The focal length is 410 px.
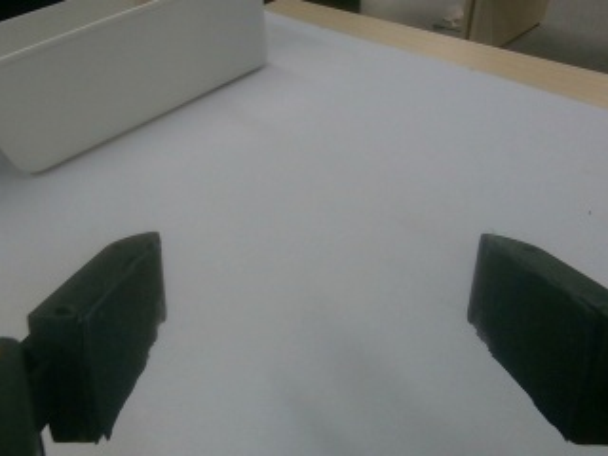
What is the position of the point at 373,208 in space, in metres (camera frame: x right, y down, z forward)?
(0.044, -0.013, 0.271)

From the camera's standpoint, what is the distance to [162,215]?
28.4 cm

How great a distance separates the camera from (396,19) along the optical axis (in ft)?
7.351

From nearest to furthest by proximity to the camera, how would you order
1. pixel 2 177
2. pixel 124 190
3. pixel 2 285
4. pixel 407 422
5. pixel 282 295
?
pixel 407 422 → pixel 282 295 → pixel 2 285 → pixel 124 190 → pixel 2 177

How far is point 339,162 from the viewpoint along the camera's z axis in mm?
308

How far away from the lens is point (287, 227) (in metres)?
0.266

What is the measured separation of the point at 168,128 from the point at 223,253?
16.9 cm

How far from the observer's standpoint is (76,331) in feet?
0.200

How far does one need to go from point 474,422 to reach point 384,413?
0.036 metres

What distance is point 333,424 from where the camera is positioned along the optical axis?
180 millimetres

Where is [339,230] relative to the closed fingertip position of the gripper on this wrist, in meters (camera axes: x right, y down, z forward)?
(0.019, -0.005, 0.147)

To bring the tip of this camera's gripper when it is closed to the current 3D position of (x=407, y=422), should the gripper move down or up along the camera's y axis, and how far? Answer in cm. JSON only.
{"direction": "down", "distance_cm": 7.7}

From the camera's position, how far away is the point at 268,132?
1.136ft

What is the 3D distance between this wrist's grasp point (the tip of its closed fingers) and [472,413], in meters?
0.119

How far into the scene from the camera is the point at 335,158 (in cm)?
31.1

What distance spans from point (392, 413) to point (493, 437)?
0.040 meters

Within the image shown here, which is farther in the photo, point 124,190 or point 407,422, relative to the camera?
point 124,190

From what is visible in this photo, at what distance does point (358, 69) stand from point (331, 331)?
0.949 feet

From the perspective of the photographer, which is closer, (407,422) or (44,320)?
(44,320)

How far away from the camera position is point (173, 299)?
9.19 inches

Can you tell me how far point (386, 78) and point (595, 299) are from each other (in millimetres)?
355

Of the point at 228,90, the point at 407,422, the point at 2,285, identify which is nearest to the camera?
the point at 407,422

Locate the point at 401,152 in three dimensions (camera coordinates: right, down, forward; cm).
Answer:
(7.1, -5.5, 30.8)

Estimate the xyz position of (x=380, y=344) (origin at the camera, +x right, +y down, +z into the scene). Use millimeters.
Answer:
(37, 57, 204)

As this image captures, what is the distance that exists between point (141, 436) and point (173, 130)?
10.21 inches

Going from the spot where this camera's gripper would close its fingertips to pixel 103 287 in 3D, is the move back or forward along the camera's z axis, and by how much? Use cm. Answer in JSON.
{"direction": "back", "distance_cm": 4.3}
